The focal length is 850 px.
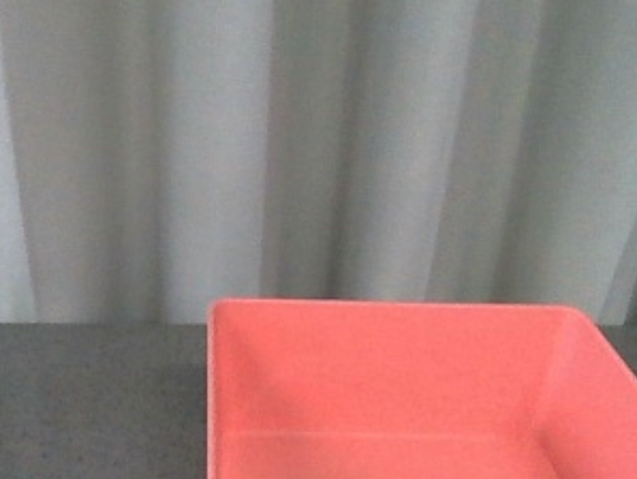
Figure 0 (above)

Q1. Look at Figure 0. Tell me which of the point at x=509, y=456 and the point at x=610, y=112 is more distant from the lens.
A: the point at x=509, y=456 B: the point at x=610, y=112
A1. B

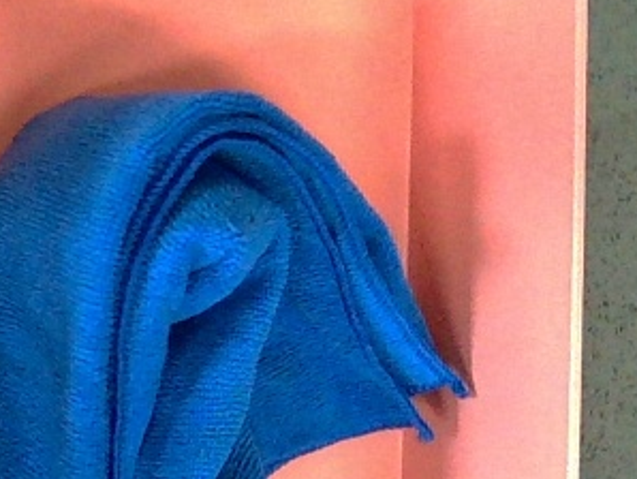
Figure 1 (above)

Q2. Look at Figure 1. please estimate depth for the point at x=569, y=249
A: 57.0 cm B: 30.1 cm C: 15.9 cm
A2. B

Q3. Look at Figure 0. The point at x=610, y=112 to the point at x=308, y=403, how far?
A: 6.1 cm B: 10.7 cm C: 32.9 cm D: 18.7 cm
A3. C

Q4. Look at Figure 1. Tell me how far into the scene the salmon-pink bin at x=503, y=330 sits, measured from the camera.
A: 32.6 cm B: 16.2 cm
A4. A

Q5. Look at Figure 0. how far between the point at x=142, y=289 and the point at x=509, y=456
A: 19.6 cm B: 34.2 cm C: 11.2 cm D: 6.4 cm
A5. B

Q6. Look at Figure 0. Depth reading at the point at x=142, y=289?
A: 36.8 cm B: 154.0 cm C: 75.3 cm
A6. C

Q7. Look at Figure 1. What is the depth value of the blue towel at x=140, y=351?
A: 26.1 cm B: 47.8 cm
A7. A

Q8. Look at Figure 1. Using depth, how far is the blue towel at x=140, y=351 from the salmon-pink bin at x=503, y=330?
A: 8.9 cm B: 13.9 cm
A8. B

